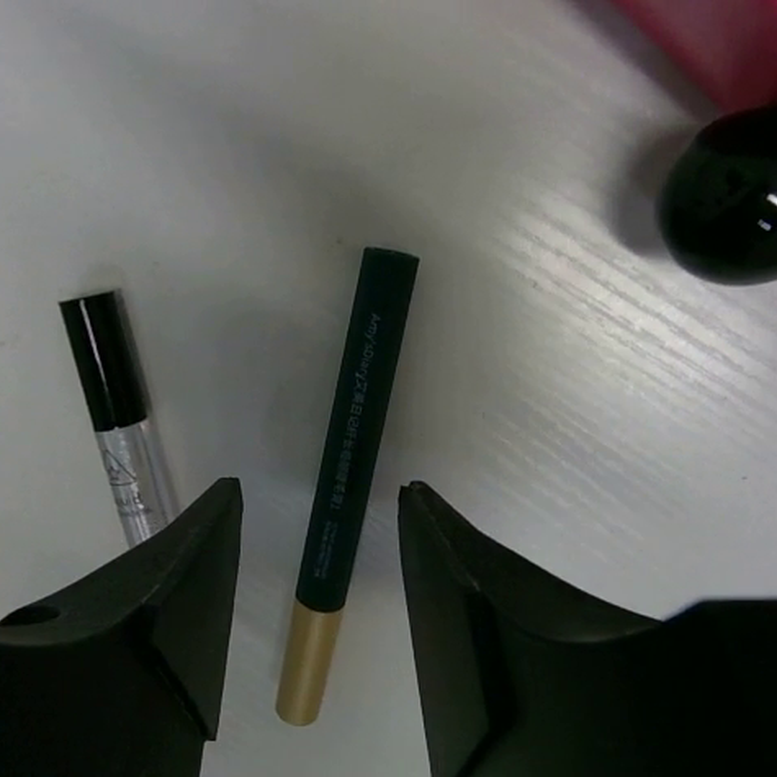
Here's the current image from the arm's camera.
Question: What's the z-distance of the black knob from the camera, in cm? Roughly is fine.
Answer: Around 11 centimeters.

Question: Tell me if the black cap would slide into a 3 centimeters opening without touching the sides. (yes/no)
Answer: Yes.

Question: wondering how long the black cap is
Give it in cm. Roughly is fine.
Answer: Around 3 centimeters.

